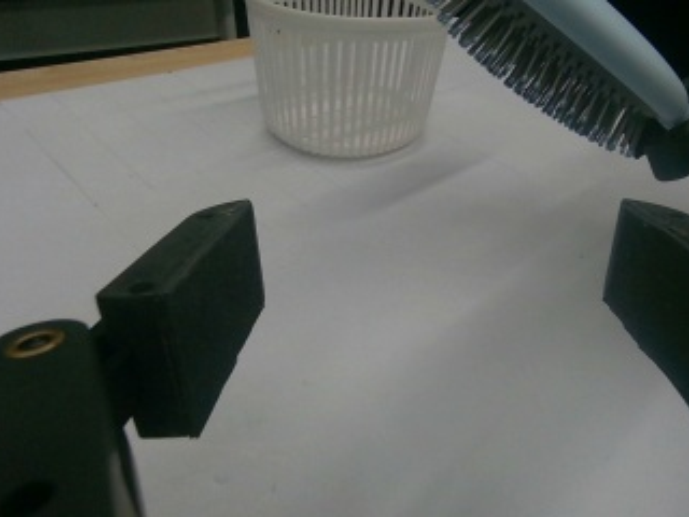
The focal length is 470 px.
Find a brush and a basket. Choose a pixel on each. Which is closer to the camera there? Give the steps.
Brush: pixel (560, 48), depth: about 18.3 cm
Basket: pixel (349, 52), depth: about 27.5 cm
Compare the depths: 18.3 < 27.5
Closer: brush
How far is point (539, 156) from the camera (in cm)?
38.6
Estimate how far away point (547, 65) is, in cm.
18.8
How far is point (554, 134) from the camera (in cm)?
42.7
